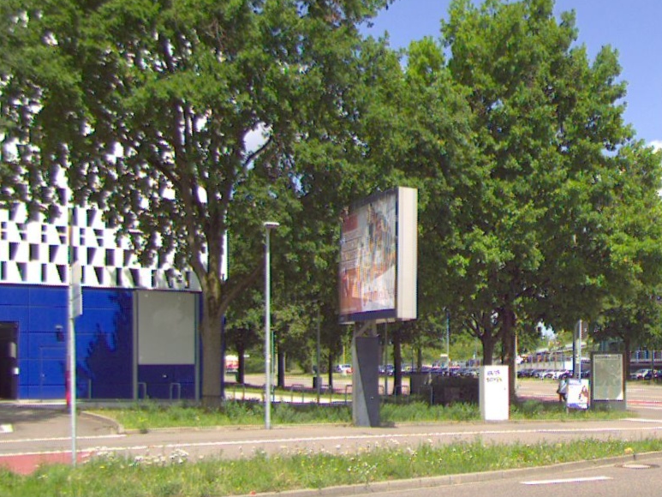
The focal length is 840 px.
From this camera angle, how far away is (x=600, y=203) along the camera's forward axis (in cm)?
2871

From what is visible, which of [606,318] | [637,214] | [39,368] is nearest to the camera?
[637,214]

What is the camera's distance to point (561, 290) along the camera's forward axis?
98.8ft

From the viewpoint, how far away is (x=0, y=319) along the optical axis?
39067mm

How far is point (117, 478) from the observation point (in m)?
10.3

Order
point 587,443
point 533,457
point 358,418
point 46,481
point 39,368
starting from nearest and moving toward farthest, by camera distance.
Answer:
point 46,481 < point 533,457 < point 587,443 < point 358,418 < point 39,368

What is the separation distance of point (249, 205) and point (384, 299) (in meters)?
6.08

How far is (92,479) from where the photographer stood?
10461 millimetres

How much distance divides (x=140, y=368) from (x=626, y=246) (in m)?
21.7

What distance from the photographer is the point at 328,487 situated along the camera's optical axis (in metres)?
10.6

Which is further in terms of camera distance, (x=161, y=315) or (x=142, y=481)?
(x=161, y=315)

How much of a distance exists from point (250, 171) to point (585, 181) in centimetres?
1167

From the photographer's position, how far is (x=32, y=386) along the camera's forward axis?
3648 cm

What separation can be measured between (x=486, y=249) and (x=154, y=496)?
18.1m

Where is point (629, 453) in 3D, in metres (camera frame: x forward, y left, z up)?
(14.35, -5.37, -3.52)

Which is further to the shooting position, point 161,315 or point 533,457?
point 161,315

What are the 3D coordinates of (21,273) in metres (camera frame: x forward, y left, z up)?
(36.82, 12.18, -1.10)

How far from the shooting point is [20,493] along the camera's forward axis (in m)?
9.78

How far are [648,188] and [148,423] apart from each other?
68.9ft

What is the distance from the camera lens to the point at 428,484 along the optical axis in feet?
34.8

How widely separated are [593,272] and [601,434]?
1405 centimetres

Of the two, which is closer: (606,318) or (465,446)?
(465,446)

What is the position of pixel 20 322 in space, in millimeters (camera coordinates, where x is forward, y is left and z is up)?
(36650, 12267, -2990)
